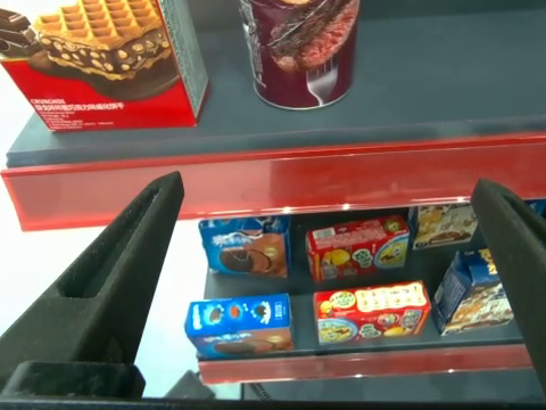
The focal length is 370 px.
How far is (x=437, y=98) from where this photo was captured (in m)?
0.226

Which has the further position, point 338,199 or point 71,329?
point 338,199

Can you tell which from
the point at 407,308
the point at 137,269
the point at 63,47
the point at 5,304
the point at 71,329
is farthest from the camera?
the point at 5,304

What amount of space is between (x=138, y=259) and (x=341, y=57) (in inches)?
6.98

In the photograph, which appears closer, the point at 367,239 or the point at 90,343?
the point at 90,343

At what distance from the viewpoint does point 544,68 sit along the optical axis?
9.25 inches

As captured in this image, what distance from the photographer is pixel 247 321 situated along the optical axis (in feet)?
1.624

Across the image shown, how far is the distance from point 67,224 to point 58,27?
117mm

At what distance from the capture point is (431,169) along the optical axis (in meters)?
0.216

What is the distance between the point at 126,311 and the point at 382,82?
217 mm

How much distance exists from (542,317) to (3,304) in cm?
161.2

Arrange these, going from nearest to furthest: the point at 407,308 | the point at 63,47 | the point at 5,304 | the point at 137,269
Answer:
1. the point at 137,269
2. the point at 63,47
3. the point at 407,308
4. the point at 5,304

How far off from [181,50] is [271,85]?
0.055m

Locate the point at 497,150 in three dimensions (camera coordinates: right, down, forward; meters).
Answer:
(0.132, -0.032, 0.208)

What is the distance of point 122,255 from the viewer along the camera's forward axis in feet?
0.302

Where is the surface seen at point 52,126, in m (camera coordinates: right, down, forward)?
(-0.139, -0.049, 0.244)

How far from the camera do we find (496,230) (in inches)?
4.17

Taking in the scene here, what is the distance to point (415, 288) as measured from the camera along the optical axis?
0.499m

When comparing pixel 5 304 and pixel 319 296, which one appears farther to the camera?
pixel 5 304

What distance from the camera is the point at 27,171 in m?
0.232

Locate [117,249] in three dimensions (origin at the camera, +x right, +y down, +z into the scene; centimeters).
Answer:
(-3.9, 1.1, 9.6)

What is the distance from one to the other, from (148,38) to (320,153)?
109mm

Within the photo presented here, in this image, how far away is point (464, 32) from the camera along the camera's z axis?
0.273m
